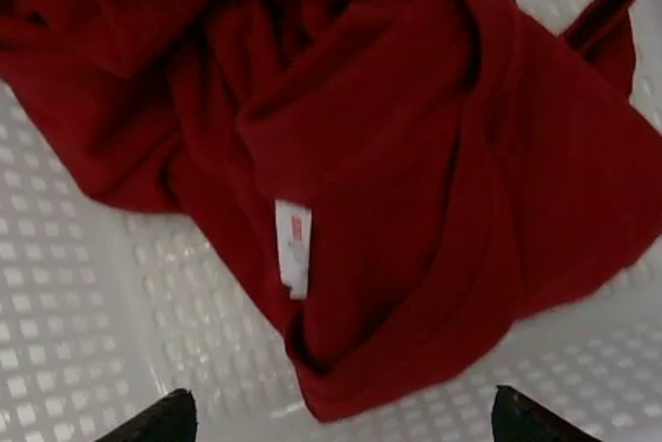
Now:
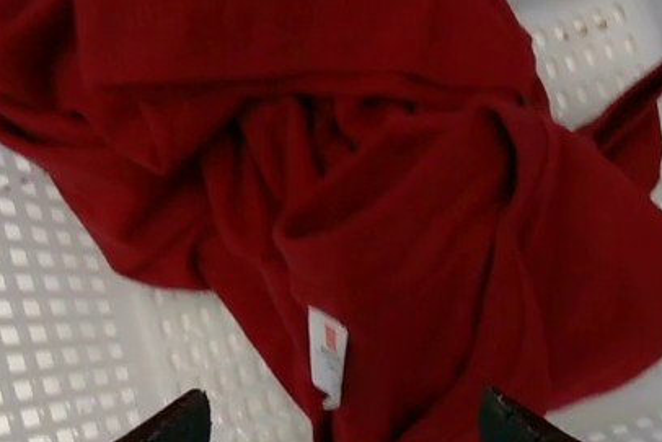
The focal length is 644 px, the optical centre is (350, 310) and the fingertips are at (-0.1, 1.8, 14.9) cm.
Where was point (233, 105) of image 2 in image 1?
[197, 5]
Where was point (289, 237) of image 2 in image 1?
[250, 121]
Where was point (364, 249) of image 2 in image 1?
[326, 130]
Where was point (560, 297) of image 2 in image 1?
[529, 193]
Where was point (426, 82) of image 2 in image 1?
out of view
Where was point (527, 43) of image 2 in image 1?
out of view
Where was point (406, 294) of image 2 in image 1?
[370, 178]
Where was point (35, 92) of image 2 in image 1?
out of view
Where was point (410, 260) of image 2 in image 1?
[372, 142]
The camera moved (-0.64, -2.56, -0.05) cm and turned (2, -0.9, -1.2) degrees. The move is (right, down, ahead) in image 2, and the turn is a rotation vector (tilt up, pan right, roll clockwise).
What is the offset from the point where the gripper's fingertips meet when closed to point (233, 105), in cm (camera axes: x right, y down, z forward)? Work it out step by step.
In image 1: (197, 5)
Lens distortion: small
Without the rotation = (197, 5) rotated by (-2, 0.9, 1.2) degrees = (216, 30)
Disparity in y = 30 - 105 = -75 px
Pixels from centre = 30 - 310 = -280 px
Depth = (focal length * move down - pixels from centre * move ahead) / disparity = (644 * (-2.56) - (-280) * (-0.05)) / (-75) = (-1648.64 - 14) / (-75) = -1662.64 / (-75) = 22.2 cm
Right of the camera = (x - centre x) * depth / focal length = (233 - 350) * 22.2 / 644 = -4.0 cm
Down from the camera = (y - centre y) * depth / focal length = (105 - 310) * 22.2 / 644 = -7.1 cm
From the fingertips = (right, down, depth) - fingertips = (-4.0, -7.1, 22.2) - (-0.1, 1.8, 14.9) = (-3.9, -8.9, 7.3) cm
Between the fingers? no
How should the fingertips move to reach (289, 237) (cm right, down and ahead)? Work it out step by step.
In image 1: (250, 121)
Lens distortion: small
Without the rotation = (250, 121) rotated by (-2, 0.9, 1.2) degrees = (265, 144)
Disparity in y = 144 - 237 = -93 px
Pixels from centre = 144 - 310 = -166 px
Depth = (focal length * move down - pixels from centre * move ahead) / disparity = (644 * (-2.56) - (-166) * (-0.05)) / (-93) = (-1648.64 - 8.3) / (-93) = -1656.94 / (-93) = 17.8 cm
Right of the camera = (x - centre x) * depth / focal length = (289 - 350) * 17.8 / 644 = -1.7 cm
Down from the camera = (y - centre y) * depth / focal length = (237 - 310) * 17.8 / 644 = -2.0 cm
From the fingertips = (right, down, depth) - fingertips = (-1.7, -2.0, 17.8) - (-0.1, 1.8, 14.9) = (-1.6, -3.8, 2.9) cm
Between the fingers? no
